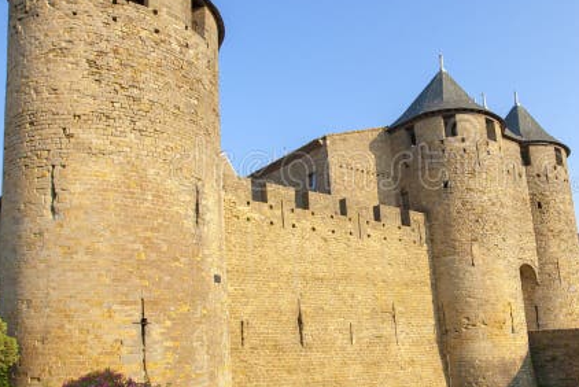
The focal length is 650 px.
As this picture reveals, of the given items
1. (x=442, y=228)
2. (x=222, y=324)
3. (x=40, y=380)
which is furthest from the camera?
(x=442, y=228)

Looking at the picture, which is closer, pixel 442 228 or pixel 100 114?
pixel 100 114

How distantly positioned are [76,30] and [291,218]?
24.2 feet

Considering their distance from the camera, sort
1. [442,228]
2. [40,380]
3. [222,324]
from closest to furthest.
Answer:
[40,380], [222,324], [442,228]

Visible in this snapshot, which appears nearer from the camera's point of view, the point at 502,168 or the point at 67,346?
the point at 67,346

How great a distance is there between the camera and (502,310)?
20172 millimetres

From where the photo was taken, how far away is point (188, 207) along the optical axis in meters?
12.5

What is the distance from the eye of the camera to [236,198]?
52.8ft

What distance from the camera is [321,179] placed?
2164 cm

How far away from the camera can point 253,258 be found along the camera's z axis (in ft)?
52.9

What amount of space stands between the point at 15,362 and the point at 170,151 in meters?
4.18

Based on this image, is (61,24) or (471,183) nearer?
(61,24)

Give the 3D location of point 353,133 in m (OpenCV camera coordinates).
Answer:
(2.18, -2.03, 22.03)

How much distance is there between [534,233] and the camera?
2292 cm

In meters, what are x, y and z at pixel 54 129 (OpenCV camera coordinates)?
(-3.93, -1.10, 11.65)

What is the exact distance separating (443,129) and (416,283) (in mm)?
5161

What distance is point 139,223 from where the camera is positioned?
1172cm

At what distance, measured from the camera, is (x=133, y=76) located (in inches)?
480

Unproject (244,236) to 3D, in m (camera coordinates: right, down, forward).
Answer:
(-1.03, 1.02, 16.07)

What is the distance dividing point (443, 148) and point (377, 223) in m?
3.69

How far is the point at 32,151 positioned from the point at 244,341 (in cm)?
648

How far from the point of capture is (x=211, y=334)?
498 inches

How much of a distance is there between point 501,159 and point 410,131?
323 centimetres
